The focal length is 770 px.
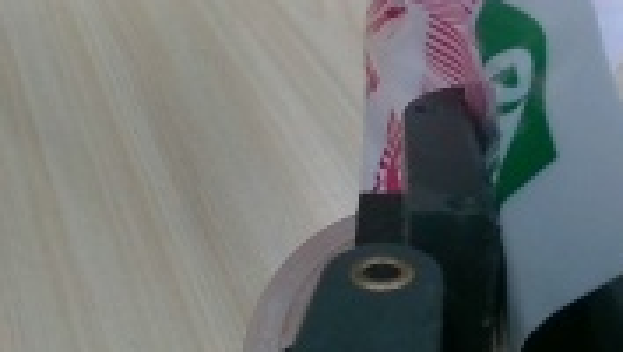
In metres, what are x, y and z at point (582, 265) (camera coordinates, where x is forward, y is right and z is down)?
(0.074, 0.027, 0.009)

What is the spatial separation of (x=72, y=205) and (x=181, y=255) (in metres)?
0.04

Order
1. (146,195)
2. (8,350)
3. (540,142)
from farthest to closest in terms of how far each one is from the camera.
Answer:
1. (146,195)
2. (8,350)
3. (540,142)

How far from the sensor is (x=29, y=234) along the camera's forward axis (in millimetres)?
271

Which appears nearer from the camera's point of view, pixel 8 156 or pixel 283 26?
pixel 8 156

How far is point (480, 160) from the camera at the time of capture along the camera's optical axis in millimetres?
89

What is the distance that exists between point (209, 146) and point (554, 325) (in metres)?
0.24

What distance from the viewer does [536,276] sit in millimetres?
77

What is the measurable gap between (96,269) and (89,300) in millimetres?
12

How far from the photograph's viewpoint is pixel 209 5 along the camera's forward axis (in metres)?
0.36

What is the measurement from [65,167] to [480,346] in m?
0.24

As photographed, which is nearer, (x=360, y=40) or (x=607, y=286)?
(x=607, y=286)

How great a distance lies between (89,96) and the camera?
31.5 cm

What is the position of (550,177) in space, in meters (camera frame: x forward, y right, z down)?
(0.080, 0.026, 0.000)

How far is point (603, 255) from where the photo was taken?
0.239 ft

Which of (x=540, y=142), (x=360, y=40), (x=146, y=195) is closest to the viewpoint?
(x=540, y=142)

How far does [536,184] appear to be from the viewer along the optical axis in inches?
3.20

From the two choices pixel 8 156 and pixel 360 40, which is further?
pixel 360 40

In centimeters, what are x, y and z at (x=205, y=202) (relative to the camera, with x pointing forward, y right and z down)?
(28.6, -3.7, 0.9)

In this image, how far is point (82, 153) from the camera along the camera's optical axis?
11.62 inches

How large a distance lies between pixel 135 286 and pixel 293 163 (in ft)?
0.25

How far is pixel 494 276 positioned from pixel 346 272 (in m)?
0.02

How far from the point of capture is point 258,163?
30.0 cm
